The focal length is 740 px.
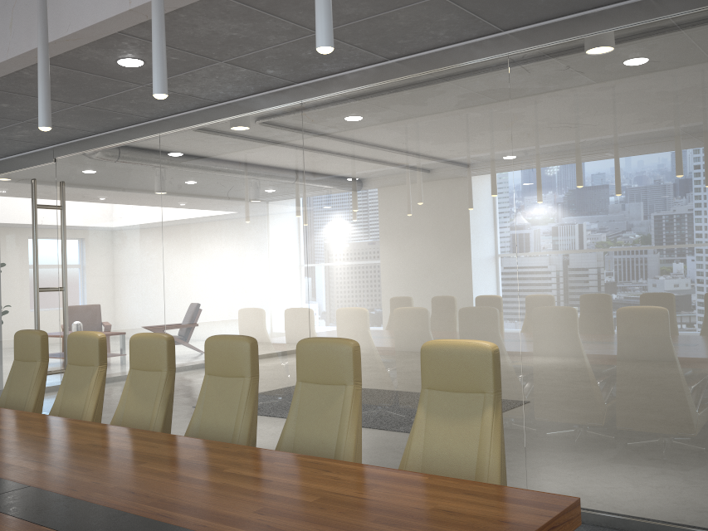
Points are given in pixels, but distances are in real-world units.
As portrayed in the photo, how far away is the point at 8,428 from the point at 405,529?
10.0 ft

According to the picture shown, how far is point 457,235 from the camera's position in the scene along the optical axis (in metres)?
5.68

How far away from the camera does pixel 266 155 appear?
6.87 m

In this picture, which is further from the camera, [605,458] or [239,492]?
[605,458]

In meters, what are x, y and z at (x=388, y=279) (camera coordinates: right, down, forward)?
(0.29, 0.11, 6.06)

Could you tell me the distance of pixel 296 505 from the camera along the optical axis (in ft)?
9.10

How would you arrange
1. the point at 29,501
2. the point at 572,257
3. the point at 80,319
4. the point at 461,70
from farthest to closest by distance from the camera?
the point at 80,319 > the point at 461,70 > the point at 572,257 > the point at 29,501

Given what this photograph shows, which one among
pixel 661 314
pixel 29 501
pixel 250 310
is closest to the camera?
pixel 29 501

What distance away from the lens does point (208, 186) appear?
7346 millimetres

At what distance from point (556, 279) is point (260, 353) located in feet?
9.76

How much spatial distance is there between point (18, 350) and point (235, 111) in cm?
292

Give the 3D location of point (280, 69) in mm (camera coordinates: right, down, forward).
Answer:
(-617, -1637, 6106)

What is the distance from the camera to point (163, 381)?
16.5ft

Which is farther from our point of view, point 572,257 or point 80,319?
point 80,319

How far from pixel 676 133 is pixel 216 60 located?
341 centimetres

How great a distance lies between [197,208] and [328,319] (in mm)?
1991

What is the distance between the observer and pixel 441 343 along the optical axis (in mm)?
3821

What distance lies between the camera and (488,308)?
18.1 ft

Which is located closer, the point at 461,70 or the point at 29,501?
the point at 29,501

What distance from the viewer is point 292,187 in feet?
21.9

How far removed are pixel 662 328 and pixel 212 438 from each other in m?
2.96

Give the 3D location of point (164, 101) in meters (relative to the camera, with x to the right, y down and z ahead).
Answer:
(-1.82, -1.58, 7.02)

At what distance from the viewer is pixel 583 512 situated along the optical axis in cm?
511
